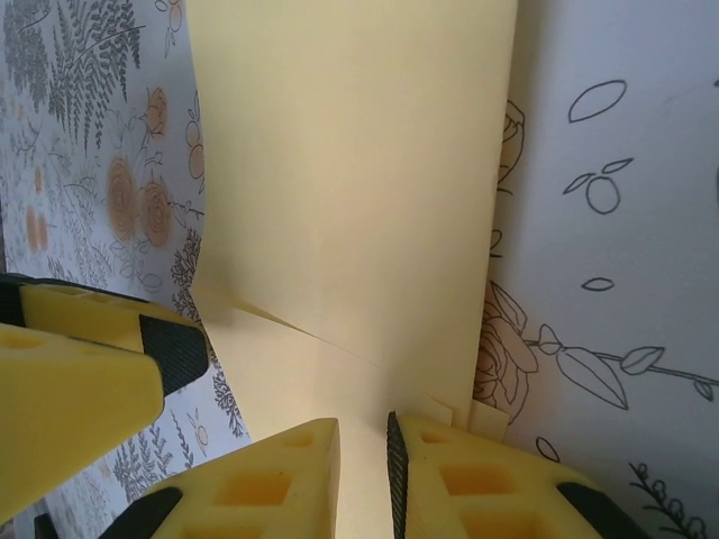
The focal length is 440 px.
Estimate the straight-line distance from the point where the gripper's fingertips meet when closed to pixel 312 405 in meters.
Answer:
0.027

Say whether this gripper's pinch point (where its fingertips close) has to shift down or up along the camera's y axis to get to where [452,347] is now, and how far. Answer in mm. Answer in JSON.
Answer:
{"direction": "up", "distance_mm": 20}

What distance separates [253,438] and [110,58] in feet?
0.592

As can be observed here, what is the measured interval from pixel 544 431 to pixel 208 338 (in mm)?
117

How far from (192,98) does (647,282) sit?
14.5 cm

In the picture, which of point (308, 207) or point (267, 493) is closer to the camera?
point (267, 493)

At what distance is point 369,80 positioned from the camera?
0.297 ft

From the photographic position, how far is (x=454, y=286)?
8.3 cm

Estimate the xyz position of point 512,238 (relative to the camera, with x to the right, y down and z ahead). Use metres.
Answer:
(0.026, -0.005, 0.076)

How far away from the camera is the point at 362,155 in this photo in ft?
0.309

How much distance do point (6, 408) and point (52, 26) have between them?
0.908ft

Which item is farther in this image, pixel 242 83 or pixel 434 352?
pixel 242 83

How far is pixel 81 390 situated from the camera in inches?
3.46

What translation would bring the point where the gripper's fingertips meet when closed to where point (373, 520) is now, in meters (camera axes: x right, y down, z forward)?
(0.001, 0.025, 0.011)

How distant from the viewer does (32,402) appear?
0.265 ft

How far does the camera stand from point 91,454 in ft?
0.293

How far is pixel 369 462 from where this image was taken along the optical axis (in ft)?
0.341

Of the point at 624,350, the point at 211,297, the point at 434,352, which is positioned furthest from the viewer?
the point at 211,297

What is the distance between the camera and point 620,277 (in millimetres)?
65

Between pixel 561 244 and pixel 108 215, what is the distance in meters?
0.221

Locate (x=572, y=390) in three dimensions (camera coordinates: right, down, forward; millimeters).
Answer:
(34, 20, 71)

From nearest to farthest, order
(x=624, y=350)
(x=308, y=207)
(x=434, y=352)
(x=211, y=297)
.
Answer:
(x=624, y=350), (x=434, y=352), (x=308, y=207), (x=211, y=297)

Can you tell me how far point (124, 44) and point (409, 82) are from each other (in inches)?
6.44

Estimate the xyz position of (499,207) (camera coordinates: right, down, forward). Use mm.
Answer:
(24, -11, 77)

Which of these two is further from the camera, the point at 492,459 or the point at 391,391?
the point at 391,391

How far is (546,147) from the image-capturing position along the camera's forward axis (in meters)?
0.070

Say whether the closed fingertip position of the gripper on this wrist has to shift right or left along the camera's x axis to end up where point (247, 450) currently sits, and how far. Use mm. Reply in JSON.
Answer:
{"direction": "left", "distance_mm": 21}
